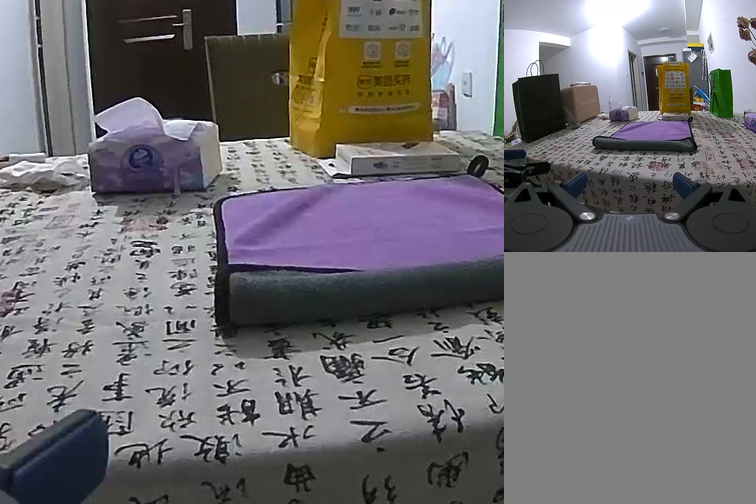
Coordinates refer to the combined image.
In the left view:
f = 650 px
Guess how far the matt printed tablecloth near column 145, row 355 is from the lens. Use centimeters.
In camera coordinates, the matt printed tablecloth near column 145, row 355 has a depth of 36 centimeters.

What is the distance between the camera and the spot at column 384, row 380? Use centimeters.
The depth of the spot at column 384, row 380 is 31 centimeters.

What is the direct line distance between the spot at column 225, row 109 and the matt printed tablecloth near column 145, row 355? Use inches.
In the real scene, the spot at column 225, row 109 and the matt printed tablecloth near column 145, row 355 are separated by 48 inches, point to point.

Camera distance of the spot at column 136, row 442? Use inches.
The spot at column 136, row 442 has a depth from the camera of 11 inches.

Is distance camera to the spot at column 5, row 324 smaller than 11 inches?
no

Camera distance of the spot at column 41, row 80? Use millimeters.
The distance between the lens and the spot at column 41, row 80 is 3866 millimeters.

